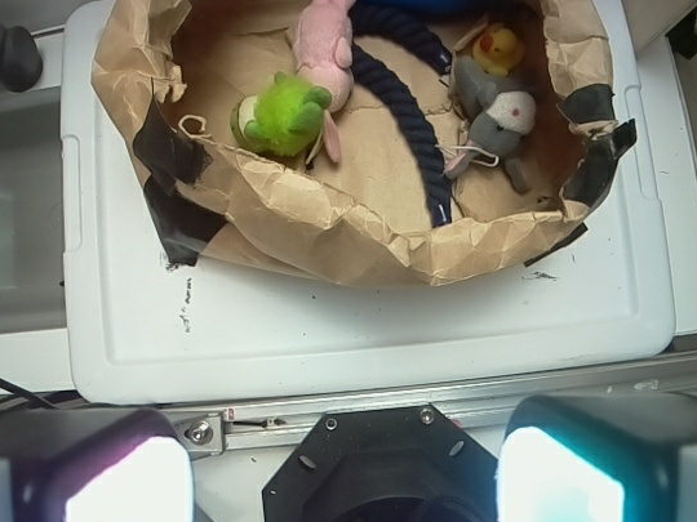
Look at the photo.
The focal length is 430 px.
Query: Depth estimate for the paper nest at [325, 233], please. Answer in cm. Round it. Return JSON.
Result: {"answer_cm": 19}
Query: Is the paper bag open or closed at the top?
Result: The paper bag is open at the top.
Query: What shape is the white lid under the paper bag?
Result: Rectangular
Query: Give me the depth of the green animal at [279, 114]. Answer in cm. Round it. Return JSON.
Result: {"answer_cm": 25}
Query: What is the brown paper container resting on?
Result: It is resting on a white plastic surface that looks like a storage bin lid.
